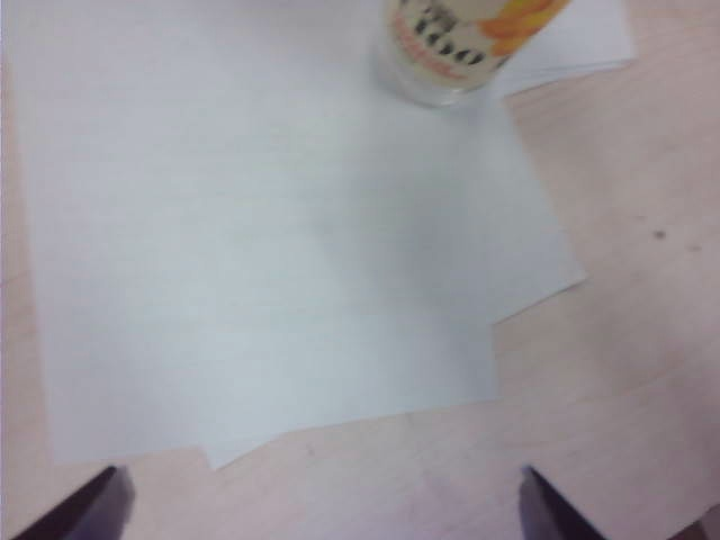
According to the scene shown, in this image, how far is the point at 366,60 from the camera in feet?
0.826

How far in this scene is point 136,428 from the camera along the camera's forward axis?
229 millimetres

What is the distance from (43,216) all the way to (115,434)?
100 millimetres

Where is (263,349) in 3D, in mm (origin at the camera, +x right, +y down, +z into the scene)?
(-50, 37, 240)

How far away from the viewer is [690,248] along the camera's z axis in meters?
0.286

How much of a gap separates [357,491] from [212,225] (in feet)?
0.472

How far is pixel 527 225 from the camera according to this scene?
0.875ft

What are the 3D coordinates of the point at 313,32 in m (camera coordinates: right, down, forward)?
(-0.027, -0.115, 0.247)

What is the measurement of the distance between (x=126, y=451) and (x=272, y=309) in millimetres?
89

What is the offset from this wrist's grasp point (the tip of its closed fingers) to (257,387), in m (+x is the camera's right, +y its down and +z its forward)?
(-0.043, 0.016, 0.144)

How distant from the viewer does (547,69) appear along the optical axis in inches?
10.69

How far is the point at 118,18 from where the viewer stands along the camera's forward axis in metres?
0.230

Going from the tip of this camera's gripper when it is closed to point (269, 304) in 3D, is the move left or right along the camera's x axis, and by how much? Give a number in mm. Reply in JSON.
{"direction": "left", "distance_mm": 38}

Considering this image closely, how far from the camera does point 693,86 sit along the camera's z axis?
29.0 centimetres

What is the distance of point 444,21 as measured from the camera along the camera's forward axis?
0.616 ft

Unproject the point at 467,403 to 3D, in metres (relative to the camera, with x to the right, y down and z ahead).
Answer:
(0.049, 0.067, 0.258)

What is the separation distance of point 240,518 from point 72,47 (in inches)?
8.82

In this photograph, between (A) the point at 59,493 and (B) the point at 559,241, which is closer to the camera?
(A) the point at 59,493

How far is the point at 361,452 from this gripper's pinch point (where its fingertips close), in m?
0.161

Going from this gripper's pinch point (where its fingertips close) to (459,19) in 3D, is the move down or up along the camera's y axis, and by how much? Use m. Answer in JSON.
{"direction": "up", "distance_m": 0.128}

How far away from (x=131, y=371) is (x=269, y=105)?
13.7cm

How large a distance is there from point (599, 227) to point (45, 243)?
269 millimetres

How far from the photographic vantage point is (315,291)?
0.245 metres

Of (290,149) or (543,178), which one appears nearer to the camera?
(290,149)

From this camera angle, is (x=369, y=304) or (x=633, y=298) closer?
(x=369, y=304)
